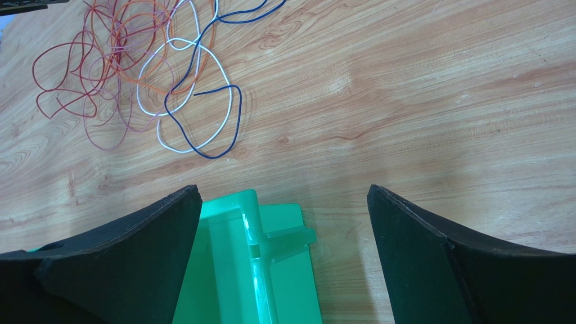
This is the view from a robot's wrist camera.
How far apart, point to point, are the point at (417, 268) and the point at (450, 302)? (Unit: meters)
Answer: 0.019 m.
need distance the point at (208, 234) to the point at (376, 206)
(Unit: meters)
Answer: 0.190 m.
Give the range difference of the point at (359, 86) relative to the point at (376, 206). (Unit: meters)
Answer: 0.090 m.
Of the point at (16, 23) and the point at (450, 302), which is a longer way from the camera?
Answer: The point at (16, 23).
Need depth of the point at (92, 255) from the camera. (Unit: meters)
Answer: 0.068 m.
